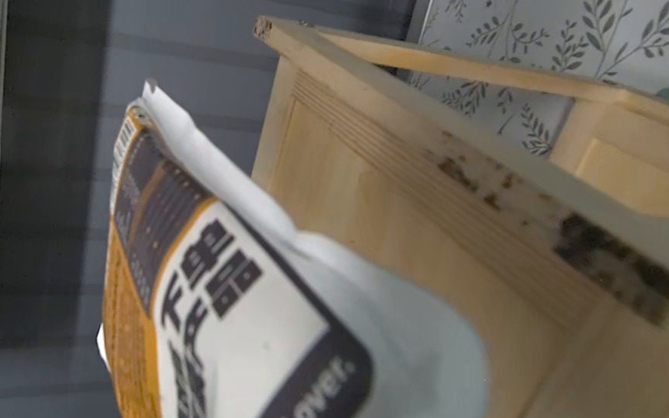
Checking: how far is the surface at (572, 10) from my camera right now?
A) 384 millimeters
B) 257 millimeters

A

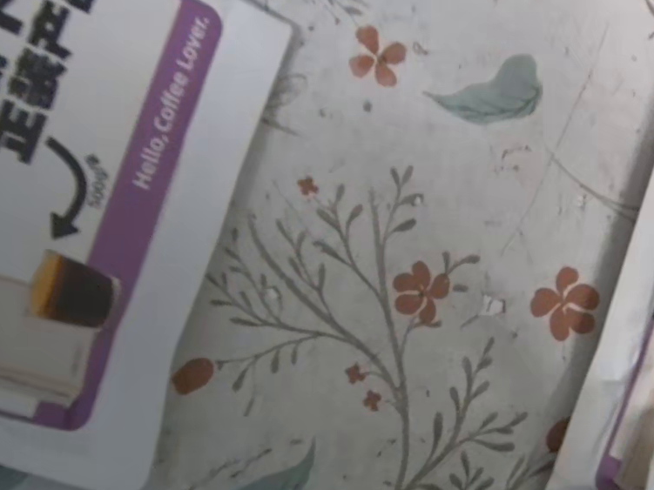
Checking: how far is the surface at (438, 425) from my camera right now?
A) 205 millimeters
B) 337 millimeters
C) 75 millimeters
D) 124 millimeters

D

